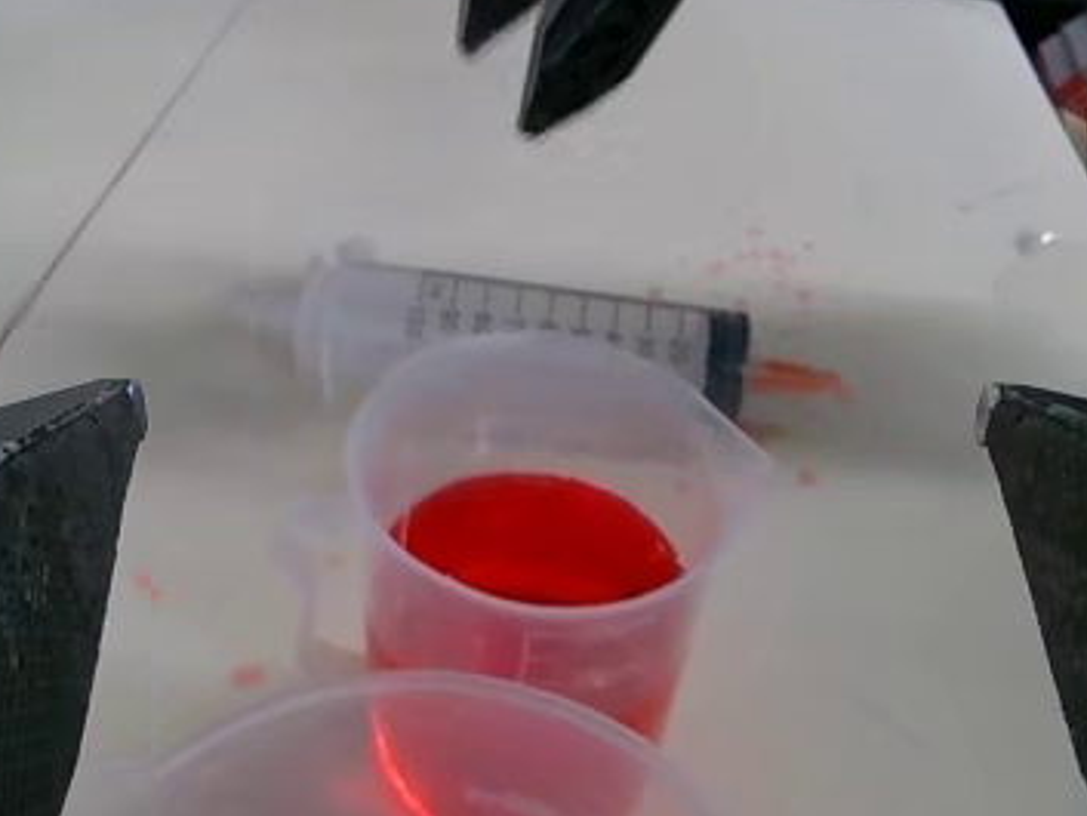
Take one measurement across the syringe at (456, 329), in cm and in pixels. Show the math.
Actual span ~ 16.0 cm
Edges: (243, 318), (748, 345)
Span in the image = sqrt((748 - 243)**2 + (345 - 318)**2) = 506 px
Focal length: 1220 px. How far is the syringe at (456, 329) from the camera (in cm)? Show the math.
Distance from the camera = focal length * actual span / span in the image = 1220 * 16.0 / 506 = 38.6 cm
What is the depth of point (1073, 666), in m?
0.09
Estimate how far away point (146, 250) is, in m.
0.43
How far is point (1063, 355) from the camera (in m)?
0.41
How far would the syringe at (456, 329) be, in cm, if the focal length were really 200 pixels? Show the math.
Distance from the camera = focal length * actual span / span in the image = 200 * 16.0 / 506 = 6.3 cm
